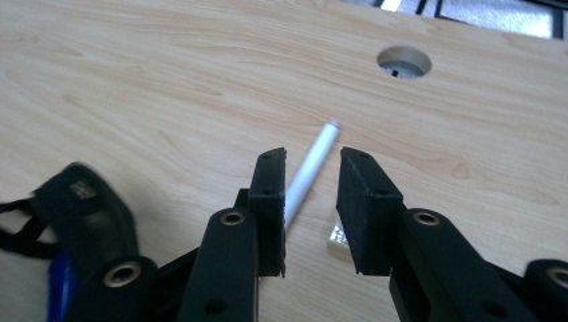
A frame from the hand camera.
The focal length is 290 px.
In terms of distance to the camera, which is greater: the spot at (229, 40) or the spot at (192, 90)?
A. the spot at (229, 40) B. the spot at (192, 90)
A
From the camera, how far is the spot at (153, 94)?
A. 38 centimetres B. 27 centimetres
B
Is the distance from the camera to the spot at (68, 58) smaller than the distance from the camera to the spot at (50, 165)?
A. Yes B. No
B
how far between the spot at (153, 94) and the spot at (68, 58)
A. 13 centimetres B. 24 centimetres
A
